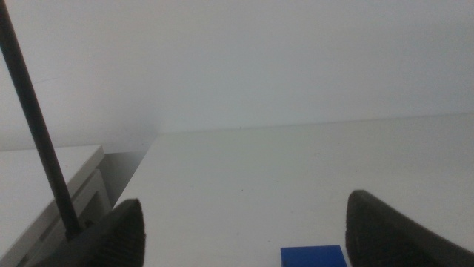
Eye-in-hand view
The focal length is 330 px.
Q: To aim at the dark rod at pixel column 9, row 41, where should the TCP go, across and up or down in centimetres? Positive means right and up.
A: (-24.5, 3.0)
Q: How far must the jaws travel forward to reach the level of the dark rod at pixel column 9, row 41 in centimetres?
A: 27.1
